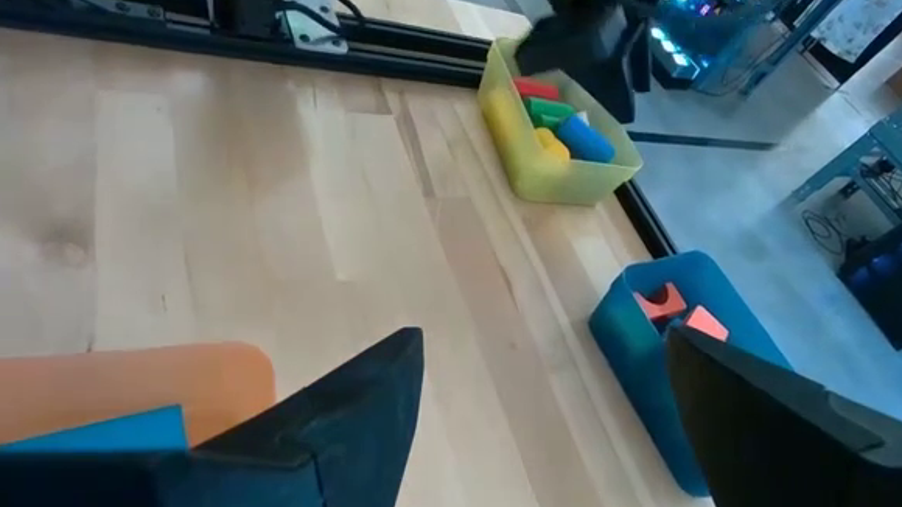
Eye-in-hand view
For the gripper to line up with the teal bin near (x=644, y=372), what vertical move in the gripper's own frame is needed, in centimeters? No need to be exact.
down by 16

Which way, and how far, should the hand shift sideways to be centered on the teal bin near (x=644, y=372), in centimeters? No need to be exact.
right by 11

